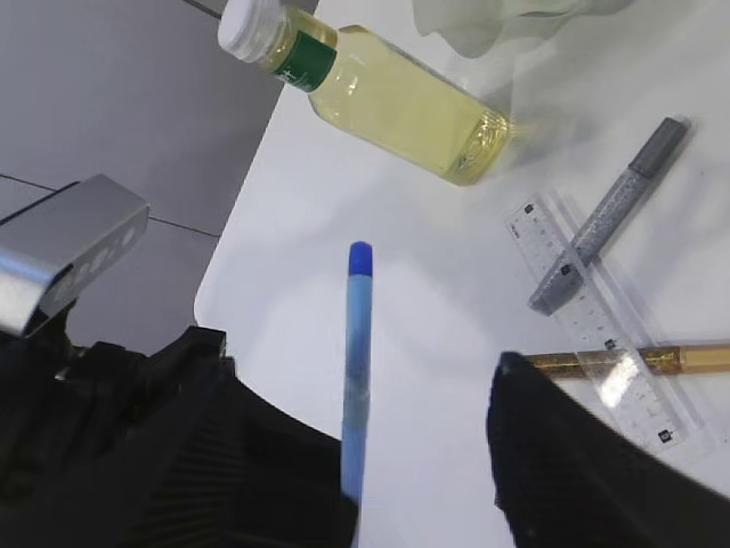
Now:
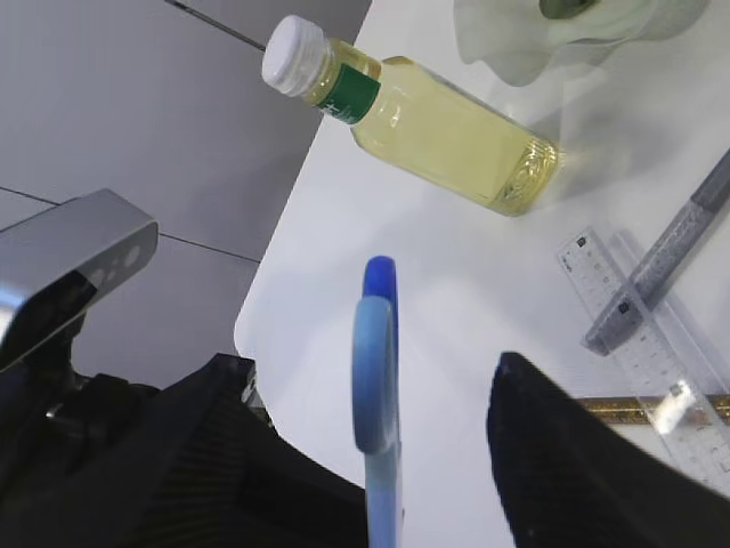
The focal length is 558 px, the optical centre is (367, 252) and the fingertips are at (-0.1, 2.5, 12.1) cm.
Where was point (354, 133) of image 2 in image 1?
[311, 100]
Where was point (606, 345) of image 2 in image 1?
[549, 305]
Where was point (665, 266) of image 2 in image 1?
[604, 230]
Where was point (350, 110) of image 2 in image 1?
[307, 77]
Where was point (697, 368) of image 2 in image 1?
[630, 323]
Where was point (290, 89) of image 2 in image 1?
[246, 55]
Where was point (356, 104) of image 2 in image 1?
[313, 71]
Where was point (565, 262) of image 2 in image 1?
[513, 228]
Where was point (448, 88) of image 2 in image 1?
[403, 57]
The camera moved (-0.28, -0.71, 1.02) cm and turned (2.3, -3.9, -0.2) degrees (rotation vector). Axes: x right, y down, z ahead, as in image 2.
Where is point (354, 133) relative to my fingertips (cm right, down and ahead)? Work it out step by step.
In image 1: (311, 100)
Lens distortion: small
Corrected for the turn = (311, 100) rotated by (-2.3, 3.9, 0.2) degrees = (350, 124)
Shift in y = 124 - 133 = -9 px, too small to triangulate
Depth by eye ≈ 34.8 cm
Right of the camera = (x - centre x) × depth / focal length = (354 - 367) × 34.8 / 558 = -0.8 cm
Down from the camera = (y - centre y) × depth / focal length = (133 - 252) × 34.8 / 558 = -7.4 cm
Offset = (right, down, depth) - fingertips = (-0.8, -7.4, 34.8) - (-0.1, 2.5, 12.1) = (-0.7, -9.9, 22.7) cm
Would closing now pinch that exact spot? no
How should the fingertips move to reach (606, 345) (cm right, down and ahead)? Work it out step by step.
In image 1: (549, 305)
Lens distortion: small
Corrected for the turn = (549, 305) rotated by (-2.3, 3.9, 0.2) degrees = (593, 330)
Shift in y = 330 - 345 = -15 px
Pixels from centre = 330 - 252 = 78 px
Depth = (focal length × move down - pixels from centre × move ahead) / shift = (558 × (-0.71) - 78 × 1.02) / (-15) = (-396.18 - 79.56) / (-15) = -475.74 / (-15) = 31.7 cm
Right of the camera ≈ 13.4 cm
Down from the camera ≈ 5.2 cm
Offset = (right, down, depth) - fingertips = (13.4, 5.2, 31.7) - (-0.1, 2.5, 12.1) = (13.5, 2.7, 19.6) cm
Would closing now pinch that exact spot? no
